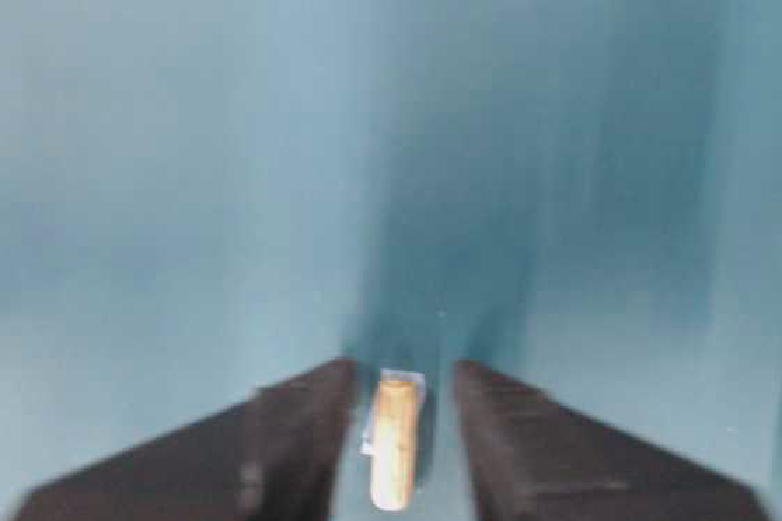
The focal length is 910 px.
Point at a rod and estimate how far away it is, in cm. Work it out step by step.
Location: (393, 436)
Edge pixels: (387, 510), (400, 376)
Size in pixels = √((400 − 387)² + (510 − 376)²) = 135 px
True size ≈ 2.7 cm
Distance from the camera = focal length × true size / size in pixels = 910 × 2.7 / 135 = 18.2 cm
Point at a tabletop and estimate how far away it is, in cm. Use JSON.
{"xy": [143, 210], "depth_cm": 17.6}
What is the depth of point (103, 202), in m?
0.18
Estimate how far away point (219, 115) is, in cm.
17.0
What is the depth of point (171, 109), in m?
0.17
